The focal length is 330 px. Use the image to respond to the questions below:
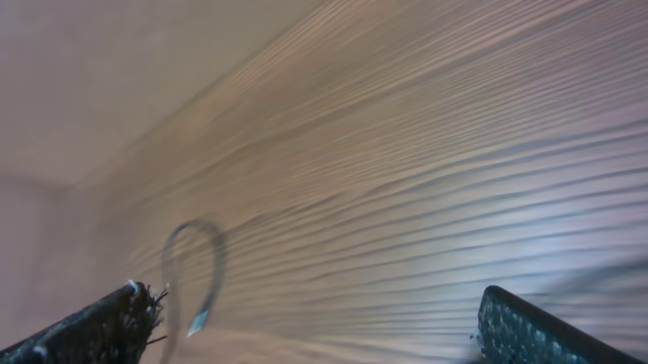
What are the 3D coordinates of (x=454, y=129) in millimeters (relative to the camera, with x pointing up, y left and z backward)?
(37, -99, -243)

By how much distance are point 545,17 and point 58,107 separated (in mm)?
785

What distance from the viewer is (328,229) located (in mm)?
294

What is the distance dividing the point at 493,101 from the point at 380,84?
10.6 cm

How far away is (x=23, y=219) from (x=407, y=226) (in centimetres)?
118.8

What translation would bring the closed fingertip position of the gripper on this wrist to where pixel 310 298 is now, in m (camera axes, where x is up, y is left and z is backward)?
(-0.068, 0.009, -0.189)

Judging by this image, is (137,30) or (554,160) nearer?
(554,160)

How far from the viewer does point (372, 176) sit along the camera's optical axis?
28.0 cm

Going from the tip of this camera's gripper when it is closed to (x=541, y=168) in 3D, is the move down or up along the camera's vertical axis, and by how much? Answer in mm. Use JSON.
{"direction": "up", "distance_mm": 42}

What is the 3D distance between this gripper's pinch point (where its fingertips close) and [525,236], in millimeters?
157

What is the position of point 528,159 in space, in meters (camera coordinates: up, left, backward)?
(0.013, -0.130, -0.205)

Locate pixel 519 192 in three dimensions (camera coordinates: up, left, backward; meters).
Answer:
(-0.008, -0.123, -0.202)

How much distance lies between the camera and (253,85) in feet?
1.508

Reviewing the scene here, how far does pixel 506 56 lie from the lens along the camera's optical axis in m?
0.233

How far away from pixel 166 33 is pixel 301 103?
9.57 inches

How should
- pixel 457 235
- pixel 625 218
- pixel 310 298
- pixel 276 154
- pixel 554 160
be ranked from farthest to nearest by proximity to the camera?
1. pixel 276 154
2. pixel 310 298
3. pixel 457 235
4. pixel 554 160
5. pixel 625 218

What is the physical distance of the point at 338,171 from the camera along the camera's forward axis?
30.7 centimetres

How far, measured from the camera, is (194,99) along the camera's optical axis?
1.908 ft

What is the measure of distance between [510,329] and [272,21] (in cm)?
44.6

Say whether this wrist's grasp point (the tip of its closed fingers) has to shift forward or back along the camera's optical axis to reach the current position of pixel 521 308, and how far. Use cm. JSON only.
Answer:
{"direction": "back", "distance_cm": 1.9}

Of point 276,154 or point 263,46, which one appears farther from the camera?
point 263,46

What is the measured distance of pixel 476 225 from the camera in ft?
0.700

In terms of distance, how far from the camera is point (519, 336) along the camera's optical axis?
0.076 metres

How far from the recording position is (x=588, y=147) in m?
0.186

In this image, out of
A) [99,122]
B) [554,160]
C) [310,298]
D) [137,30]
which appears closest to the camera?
[554,160]

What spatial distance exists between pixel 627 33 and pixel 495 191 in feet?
0.380
